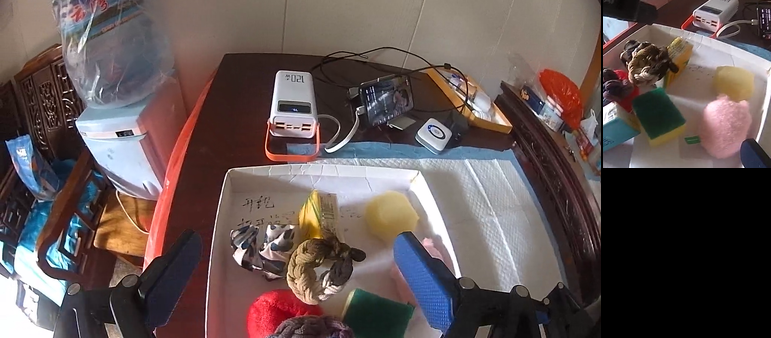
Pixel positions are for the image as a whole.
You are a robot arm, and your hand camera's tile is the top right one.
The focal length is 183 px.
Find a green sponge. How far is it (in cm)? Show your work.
Pixel: (658, 113)
Endpoints: (640, 125), (677, 107)
Span in the image = sqrt((677 - 640)^2 + (125 - 107)^2) = 41 px
Real span: about 4.4 cm
Distance = focal length * real span / span in the image = 183 * 4.4 / 41 = 19.6 cm
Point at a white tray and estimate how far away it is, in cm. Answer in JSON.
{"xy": [765, 111], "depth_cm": 19.7}
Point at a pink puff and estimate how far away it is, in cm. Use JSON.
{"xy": [726, 127], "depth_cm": 18.3}
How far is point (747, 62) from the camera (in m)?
0.28
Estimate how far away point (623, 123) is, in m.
0.18
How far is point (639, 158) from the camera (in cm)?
19.7
